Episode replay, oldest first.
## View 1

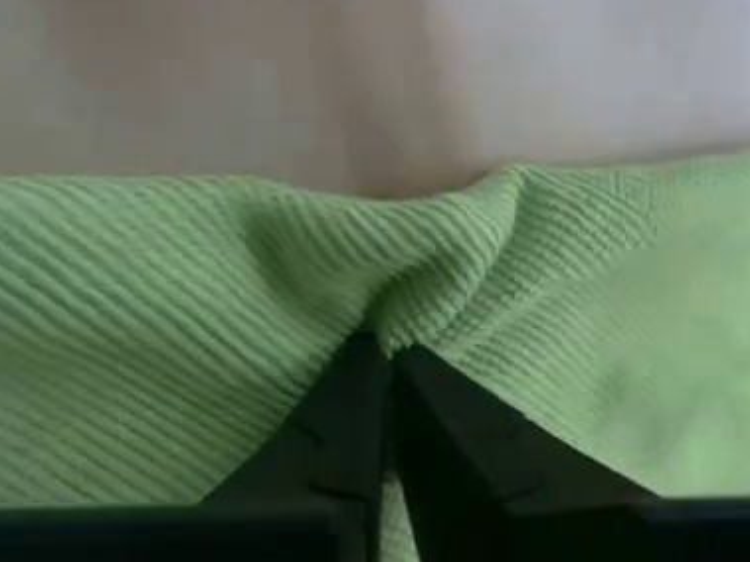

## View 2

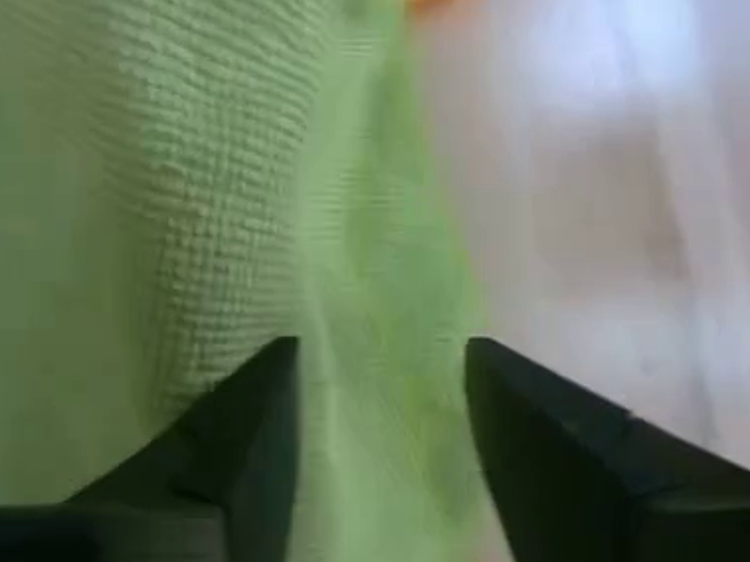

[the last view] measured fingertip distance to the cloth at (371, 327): 35 mm
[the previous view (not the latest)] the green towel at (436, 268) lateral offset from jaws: right 5 mm
